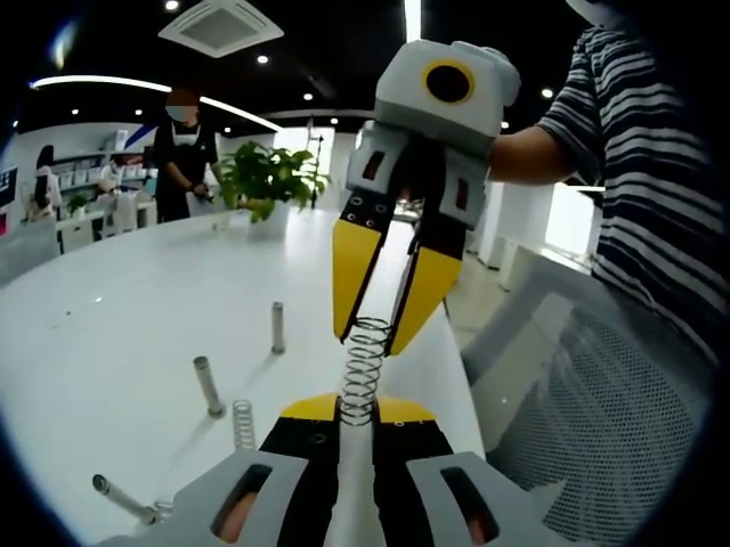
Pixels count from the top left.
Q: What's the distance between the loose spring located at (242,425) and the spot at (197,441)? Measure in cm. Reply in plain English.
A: Roughly 4.2 cm in a straight line.
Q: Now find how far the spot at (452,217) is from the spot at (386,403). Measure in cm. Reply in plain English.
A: About 9.3 cm, straight-line.
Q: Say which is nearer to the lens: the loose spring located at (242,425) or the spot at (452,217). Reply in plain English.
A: Should be the spot at (452,217).
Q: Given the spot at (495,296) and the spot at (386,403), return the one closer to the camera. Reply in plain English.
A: The closer one is the spot at (386,403).
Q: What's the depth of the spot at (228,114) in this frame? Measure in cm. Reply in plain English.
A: 346.6 cm.
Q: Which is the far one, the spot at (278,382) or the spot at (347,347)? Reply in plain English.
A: The spot at (347,347) is the more distant one.
